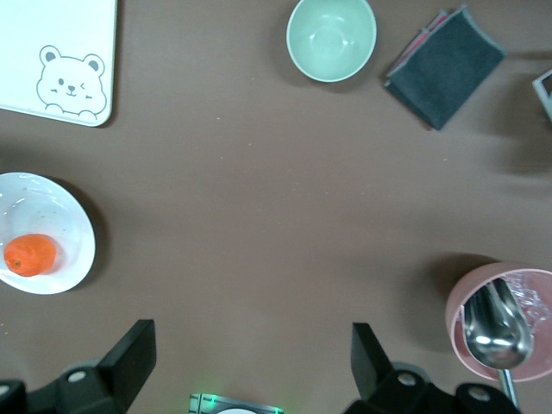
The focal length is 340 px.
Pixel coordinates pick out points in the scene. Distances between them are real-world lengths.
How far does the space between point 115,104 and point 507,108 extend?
2.052 ft

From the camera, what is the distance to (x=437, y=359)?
2.087ft

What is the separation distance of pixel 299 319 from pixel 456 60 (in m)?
0.503

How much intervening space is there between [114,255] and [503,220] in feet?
2.268

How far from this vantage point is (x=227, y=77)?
1.720 feet

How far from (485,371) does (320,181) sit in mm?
406

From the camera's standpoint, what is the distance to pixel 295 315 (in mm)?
628

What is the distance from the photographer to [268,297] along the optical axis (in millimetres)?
621

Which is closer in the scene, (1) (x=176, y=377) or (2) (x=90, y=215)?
(2) (x=90, y=215)

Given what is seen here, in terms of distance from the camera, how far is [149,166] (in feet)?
1.864

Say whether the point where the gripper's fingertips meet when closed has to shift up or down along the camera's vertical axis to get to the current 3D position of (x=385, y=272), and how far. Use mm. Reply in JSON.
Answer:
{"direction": "down", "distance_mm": 56}

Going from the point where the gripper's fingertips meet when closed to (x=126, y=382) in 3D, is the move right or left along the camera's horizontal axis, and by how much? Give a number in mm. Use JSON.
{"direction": "left", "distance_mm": 45}

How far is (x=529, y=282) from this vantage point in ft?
1.814

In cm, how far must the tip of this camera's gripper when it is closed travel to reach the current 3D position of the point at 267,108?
43.0

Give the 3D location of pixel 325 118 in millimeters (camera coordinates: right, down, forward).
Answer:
(76, -144, 533)

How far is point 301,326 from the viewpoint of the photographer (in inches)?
24.94

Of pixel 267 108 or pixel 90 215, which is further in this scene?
pixel 90 215

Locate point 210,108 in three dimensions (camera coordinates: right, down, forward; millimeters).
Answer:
(-110, -162, 538)

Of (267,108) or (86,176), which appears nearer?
(267,108)

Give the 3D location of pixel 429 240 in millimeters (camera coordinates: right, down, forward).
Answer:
(261, 55, 576)

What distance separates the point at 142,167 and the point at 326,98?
0.328 metres

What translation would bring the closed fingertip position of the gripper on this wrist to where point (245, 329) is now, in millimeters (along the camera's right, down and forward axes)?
(-52, 172, 477)

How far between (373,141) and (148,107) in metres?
0.369

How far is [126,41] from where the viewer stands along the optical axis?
518 millimetres

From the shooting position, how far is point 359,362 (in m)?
0.133
